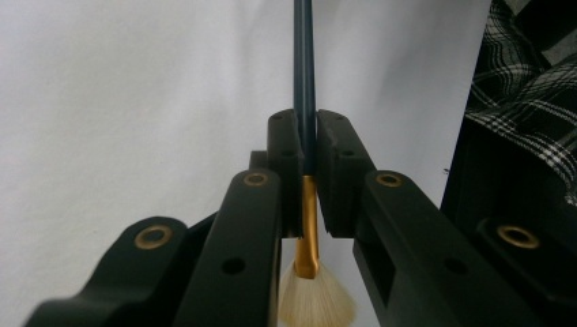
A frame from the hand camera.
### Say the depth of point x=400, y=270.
Roughly 6.1 cm.

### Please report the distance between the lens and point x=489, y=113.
Roughly 20.4 cm.

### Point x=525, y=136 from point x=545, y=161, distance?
Roughly 1.7 cm.

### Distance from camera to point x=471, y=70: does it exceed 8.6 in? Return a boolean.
False

